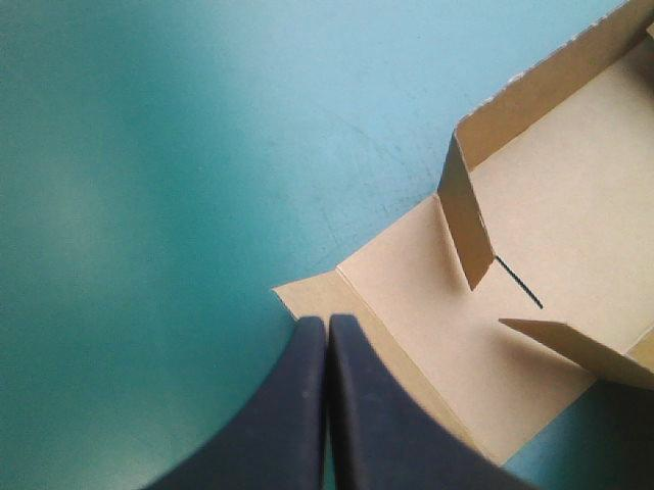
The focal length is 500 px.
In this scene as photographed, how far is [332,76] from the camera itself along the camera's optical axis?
1.429 ft

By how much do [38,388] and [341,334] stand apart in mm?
350

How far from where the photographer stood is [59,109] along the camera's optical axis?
17.14 inches

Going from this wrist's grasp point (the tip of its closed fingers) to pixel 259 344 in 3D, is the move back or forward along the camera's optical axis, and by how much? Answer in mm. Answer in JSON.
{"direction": "forward", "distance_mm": 250}

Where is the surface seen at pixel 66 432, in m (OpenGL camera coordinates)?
(-0.180, -0.150, -0.358)

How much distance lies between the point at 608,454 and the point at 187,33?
18.34 inches

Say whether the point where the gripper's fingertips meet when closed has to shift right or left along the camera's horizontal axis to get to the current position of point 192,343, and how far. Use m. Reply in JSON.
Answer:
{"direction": "left", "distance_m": 0.097}

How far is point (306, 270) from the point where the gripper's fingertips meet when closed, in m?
0.26

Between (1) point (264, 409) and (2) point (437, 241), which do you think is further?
(2) point (437, 241)

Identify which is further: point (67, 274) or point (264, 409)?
point (67, 274)

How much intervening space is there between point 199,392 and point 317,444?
323 mm

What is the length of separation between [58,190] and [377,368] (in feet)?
1.29

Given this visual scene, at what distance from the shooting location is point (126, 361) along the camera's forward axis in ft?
1.22

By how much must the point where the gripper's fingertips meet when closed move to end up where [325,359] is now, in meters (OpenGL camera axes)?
(-0.001, 0.004, 0.022)

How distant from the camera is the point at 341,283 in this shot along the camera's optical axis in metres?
0.37

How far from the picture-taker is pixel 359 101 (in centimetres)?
42.7

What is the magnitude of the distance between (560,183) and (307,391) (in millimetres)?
360

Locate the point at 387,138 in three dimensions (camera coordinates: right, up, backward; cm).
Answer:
(5.3, 6.7, -41.5)

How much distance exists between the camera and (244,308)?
0.38 meters

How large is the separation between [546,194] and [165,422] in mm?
325

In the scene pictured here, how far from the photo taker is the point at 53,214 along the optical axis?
1.330 ft

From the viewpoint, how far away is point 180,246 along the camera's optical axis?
39.4 centimetres

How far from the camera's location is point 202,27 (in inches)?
17.97

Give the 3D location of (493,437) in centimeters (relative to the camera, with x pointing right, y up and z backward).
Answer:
(11.5, -14.8, -34.5)

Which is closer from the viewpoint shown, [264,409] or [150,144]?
[264,409]
